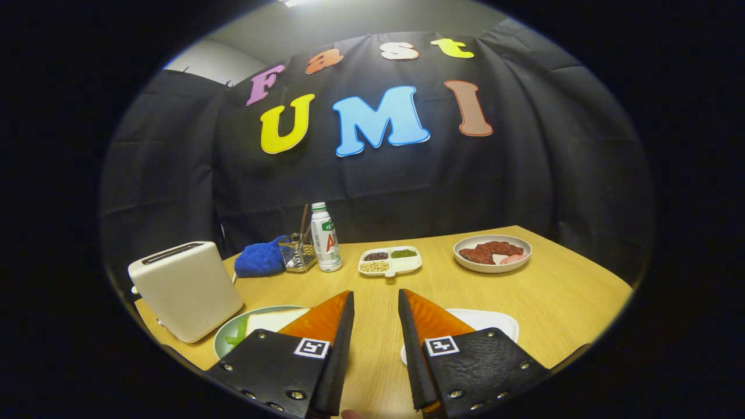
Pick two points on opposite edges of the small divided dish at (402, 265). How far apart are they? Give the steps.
Actual size ≈ 16.2 cm
Edge pixels: (358, 265), (420, 259)
Apparent size = √((420 - 358)² + (265 - 259)²) = 62 px
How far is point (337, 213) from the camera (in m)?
0.72
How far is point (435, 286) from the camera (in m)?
0.35
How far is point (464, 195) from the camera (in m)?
0.63
